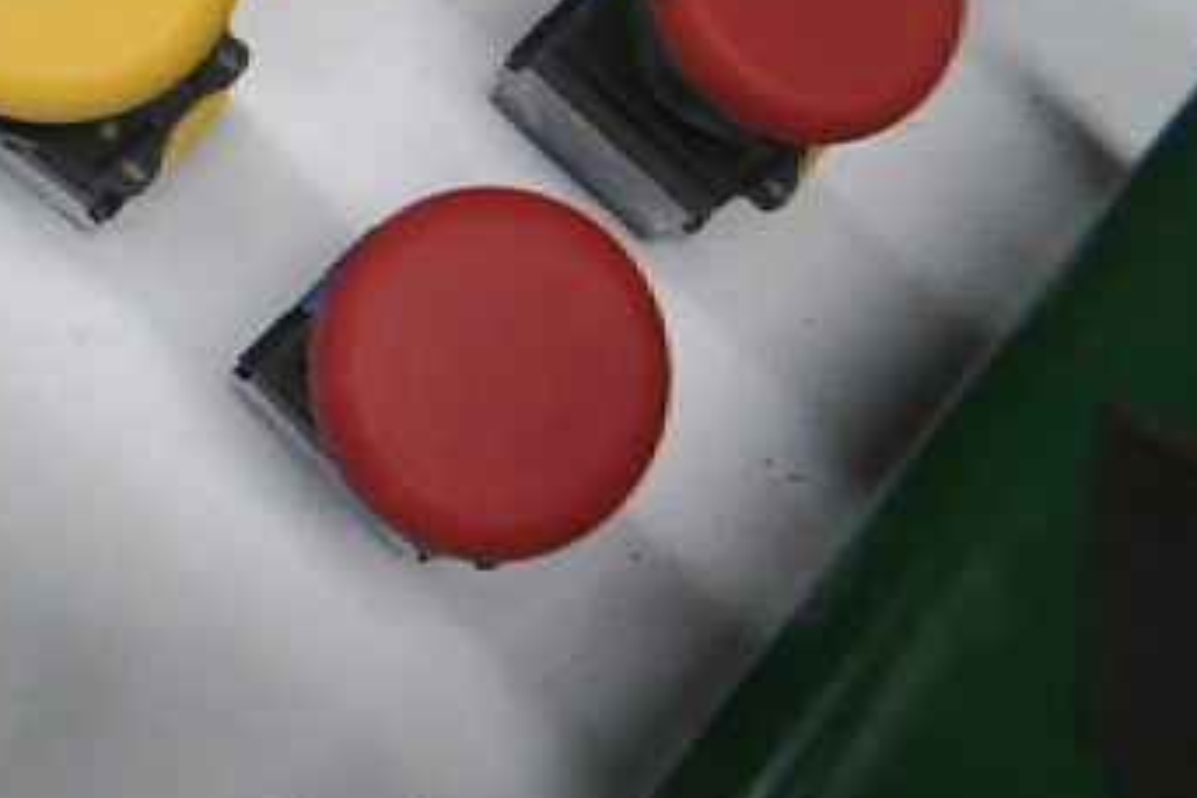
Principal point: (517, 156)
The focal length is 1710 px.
- From the gripper camera's point of view, where exactly is the red button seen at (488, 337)? Please answer with x, y, z in centimetres using the axes x forward, y left, z up.
= (17.8, 0.3, -1.9)
